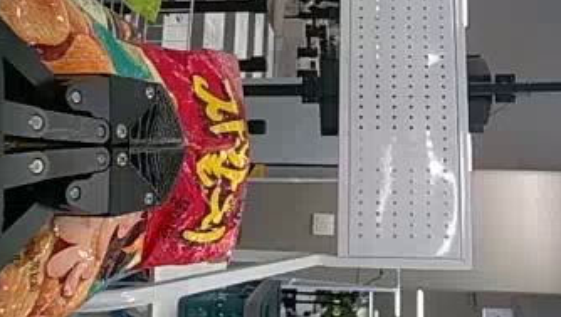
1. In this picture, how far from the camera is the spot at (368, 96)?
Somewhere near 54.3 cm.
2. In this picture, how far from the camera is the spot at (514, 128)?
Somewhere near 263.4 cm.
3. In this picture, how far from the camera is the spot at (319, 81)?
Somewhere near 146.2 cm.
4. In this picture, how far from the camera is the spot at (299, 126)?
Somewhere near 220.6 cm.
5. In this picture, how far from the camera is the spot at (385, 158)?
Somewhere near 53.3 cm.
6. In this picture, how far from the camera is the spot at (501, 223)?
Somewhere near 199.0 cm.
